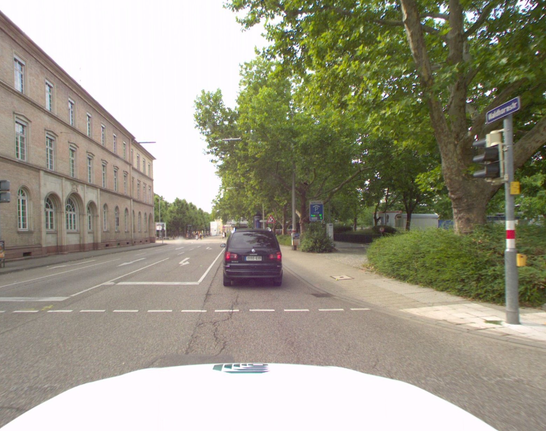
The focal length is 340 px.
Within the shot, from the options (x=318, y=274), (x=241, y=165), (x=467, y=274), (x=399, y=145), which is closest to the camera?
(x=467, y=274)

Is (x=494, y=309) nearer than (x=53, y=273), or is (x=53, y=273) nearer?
(x=494, y=309)

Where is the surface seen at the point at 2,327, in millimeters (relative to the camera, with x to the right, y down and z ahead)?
(-4661, 1904, 5226)

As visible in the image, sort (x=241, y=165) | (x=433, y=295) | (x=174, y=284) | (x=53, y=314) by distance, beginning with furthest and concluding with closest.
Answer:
(x=241, y=165)
(x=174, y=284)
(x=433, y=295)
(x=53, y=314)

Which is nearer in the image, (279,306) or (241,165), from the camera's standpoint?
(279,306)

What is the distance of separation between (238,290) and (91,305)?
388 centimetres

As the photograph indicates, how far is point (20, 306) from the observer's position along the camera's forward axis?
6.98m

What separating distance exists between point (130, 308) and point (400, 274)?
751 centimetres

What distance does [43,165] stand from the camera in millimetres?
21612

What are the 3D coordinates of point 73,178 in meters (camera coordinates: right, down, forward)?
(-15.96, -2.88, 25.53)

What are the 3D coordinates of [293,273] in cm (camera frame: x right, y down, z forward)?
(68, 225, 1324)

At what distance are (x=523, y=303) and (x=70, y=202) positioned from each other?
95.8 feet

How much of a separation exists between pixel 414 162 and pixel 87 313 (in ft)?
61.8

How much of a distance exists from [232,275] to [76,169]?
931 inches

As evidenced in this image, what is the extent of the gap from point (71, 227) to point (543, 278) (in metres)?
29.9

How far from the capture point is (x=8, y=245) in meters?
17.6

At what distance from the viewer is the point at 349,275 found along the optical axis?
12.0m

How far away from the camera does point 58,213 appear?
23505 millimetres

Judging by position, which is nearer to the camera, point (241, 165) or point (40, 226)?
point (40, 226)

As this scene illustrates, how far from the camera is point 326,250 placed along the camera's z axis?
23.5 m

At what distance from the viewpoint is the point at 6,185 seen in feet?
49.0

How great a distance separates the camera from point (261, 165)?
25.0 meters

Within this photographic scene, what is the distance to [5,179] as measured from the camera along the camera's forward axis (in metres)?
17.7
